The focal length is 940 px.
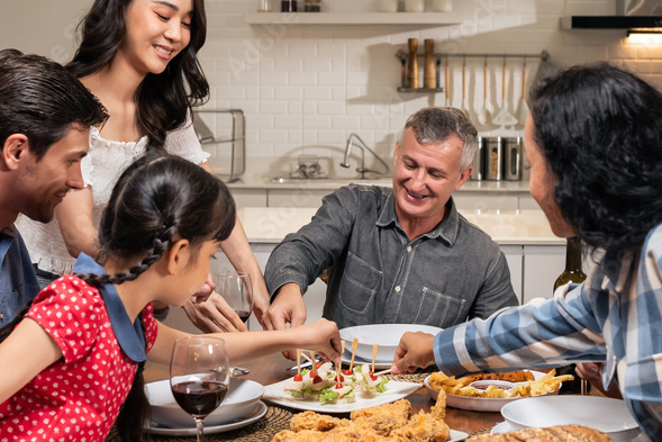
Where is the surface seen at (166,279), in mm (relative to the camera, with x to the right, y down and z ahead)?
(-277, 99, 1593)

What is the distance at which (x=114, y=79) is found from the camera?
2.73 m

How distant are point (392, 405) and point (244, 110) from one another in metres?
5.41

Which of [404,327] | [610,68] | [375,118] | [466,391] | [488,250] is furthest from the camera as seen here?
[375,118]

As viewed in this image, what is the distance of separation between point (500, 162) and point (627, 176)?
5203 mm

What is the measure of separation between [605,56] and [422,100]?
53.4 inches

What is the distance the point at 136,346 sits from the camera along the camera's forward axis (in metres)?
1.57

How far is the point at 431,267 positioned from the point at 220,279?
1.14 meters

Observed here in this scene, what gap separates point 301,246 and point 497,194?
3.43 m

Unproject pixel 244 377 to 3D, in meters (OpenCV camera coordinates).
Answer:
(-0.19, 0.34, 2.05)

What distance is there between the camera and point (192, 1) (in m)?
2.73

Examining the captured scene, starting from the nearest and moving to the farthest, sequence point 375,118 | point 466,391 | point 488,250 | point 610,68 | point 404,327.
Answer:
point 610,68 < point 466,391 < point 404,327 < point 488,250 < point 375,118

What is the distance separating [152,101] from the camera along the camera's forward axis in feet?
9.38

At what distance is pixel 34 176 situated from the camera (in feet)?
5.80

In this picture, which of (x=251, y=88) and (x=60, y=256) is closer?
(x=60, y=256)

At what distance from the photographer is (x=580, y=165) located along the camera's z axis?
1.30 meters

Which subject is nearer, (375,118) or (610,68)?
(610,68)

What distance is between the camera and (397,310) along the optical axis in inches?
114

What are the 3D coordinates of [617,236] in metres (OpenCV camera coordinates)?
(0.40, 0.02, 1.29)

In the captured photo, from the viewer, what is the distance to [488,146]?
6.35m

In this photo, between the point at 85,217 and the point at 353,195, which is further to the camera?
the point at 353,195

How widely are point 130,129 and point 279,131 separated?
4.03 meters

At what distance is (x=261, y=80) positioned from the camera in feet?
22.3
